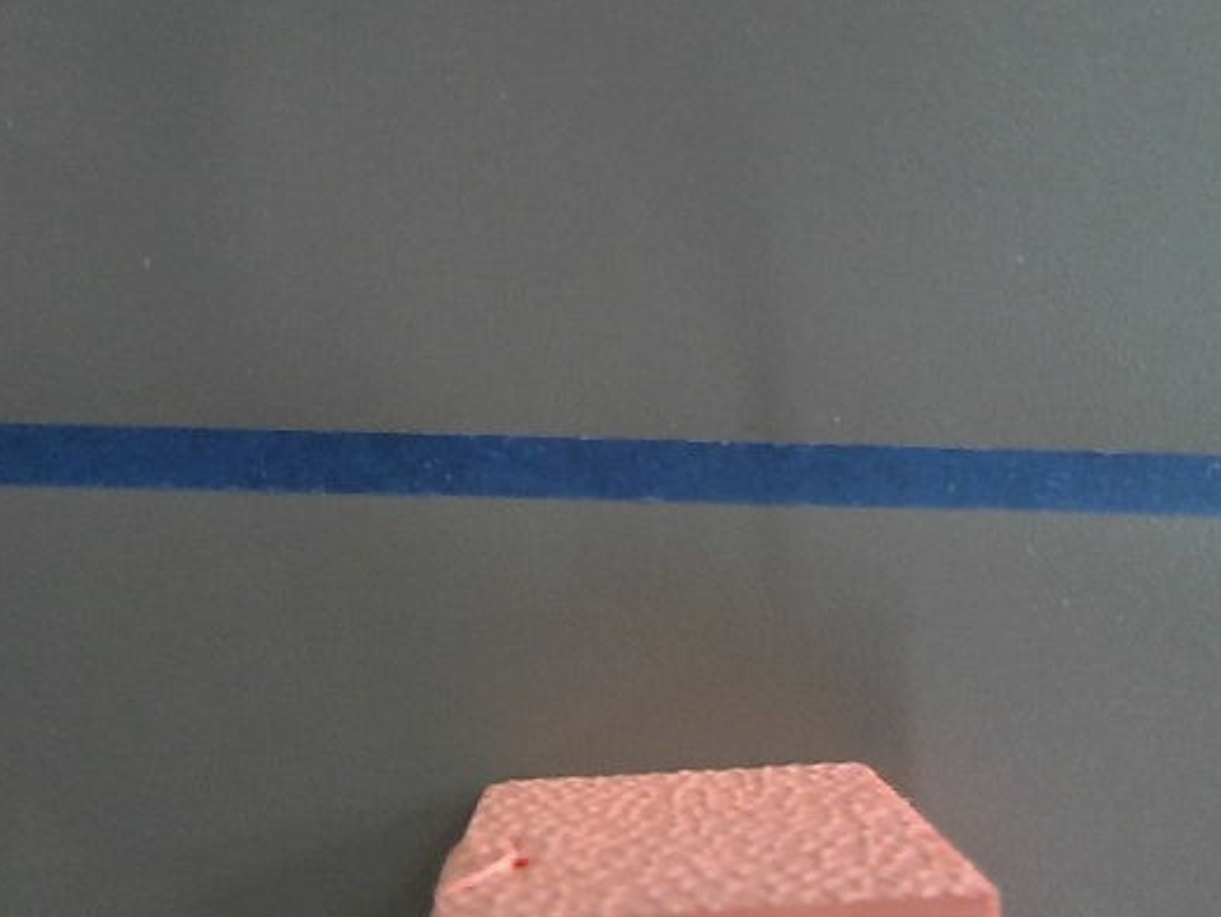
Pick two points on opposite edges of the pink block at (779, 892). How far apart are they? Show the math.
Real span ≈ 6.0 cm
Edge pixels: (438, 892), (995, 892)
Apparent span = 995 - 438 = 557 px
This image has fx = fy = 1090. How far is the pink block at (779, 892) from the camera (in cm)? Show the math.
Distance = focal length × real span / apparent span = 1090 × 6.0 / 557 = 11.7 cm
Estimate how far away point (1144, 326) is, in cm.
17.7
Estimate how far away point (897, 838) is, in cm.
13.2
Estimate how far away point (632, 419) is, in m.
0.174
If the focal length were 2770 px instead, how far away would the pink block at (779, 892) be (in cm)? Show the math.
Distance = focal length × real span / apparent span = 2770 × 6.0 / 557 = 29.8 cm
